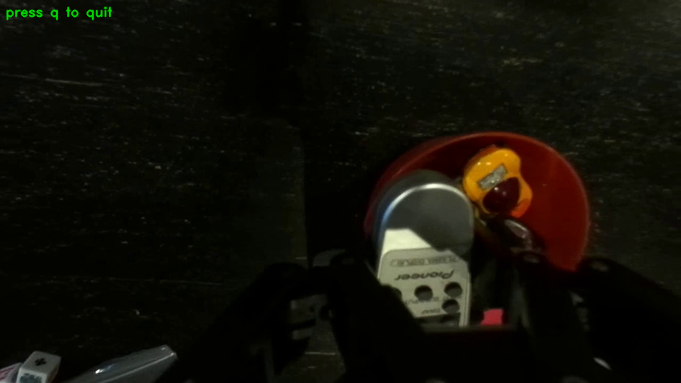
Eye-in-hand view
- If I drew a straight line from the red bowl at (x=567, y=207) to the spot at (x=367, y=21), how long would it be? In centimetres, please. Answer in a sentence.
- The segment joining the red bowl at (x=567, y=207) and the spot at (x=367, y=21) has a length of 14.0cm.
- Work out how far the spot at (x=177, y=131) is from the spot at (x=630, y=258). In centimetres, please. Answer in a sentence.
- The 3D distance between the spot at (x=177, y=131) and the spot at (x=630, y=258) comes to 30.0cm.
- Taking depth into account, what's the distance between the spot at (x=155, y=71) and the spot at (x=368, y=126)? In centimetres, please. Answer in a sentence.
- Going straight from the spot at (x=155, y=71) to the spot at (x=368, y=126) covers 11.3cm.
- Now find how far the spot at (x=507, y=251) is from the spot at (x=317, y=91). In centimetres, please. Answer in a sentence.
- From the spot at (x=317, y=91) to the spot at (x=507, y=251) it is 12.6cm.
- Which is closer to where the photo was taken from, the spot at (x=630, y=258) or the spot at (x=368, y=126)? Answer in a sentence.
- From the camera's viewpoint, the closer of the spot at (x=630, y=258) and the spot at (x=368, y=126) is the spot at (x=368, y=126).
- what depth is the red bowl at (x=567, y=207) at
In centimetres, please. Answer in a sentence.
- Relative to the camera, the red bowl at (x=567, y=207) sits at a depth of 20.1cm.
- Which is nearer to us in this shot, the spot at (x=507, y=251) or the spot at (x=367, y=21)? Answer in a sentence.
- Checking the spot at (x=507, y=251) against the spot at (x=367, y=21), the one with less depth is the spot at (x=507, y=251).
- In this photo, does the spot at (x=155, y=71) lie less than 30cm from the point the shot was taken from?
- Yes
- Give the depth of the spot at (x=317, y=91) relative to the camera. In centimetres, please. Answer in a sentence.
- The camera's distance to the spot at (x=317, y=91) comes out to 20.8cm.
